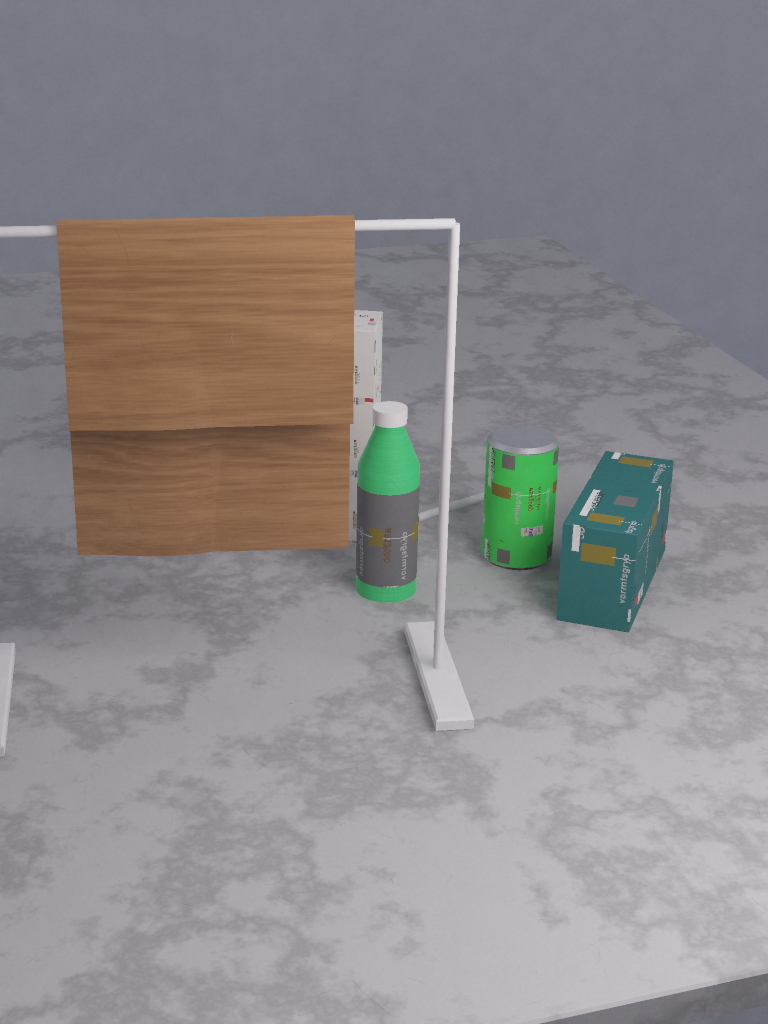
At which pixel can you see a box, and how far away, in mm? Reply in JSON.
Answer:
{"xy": [614, 541], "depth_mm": 1451}

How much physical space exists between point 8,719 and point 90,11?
273.1 cm

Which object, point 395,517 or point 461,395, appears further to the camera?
point 461,395

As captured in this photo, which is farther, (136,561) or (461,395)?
(461,395)

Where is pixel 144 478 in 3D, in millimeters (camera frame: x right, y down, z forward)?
(-181, -25, 1299)

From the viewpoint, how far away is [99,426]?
1.26m

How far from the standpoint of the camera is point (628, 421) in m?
1.94

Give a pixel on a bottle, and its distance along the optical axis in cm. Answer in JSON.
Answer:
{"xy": [387, 509], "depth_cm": 148.5}

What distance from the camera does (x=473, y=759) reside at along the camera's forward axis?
1.29 m

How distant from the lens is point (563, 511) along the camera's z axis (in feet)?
5.60

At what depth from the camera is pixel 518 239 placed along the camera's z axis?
2.62m

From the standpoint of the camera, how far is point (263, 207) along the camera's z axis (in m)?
3.95

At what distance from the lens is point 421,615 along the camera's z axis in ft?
4.93

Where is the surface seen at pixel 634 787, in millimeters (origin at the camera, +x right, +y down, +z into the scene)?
(185, 203, 1264)

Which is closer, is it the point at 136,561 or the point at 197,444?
the point at 197,444

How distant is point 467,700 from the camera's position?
1372 millimetres

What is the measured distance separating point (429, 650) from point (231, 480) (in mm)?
234

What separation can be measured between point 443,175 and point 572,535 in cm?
262.7

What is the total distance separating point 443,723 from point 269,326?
1.097 ft
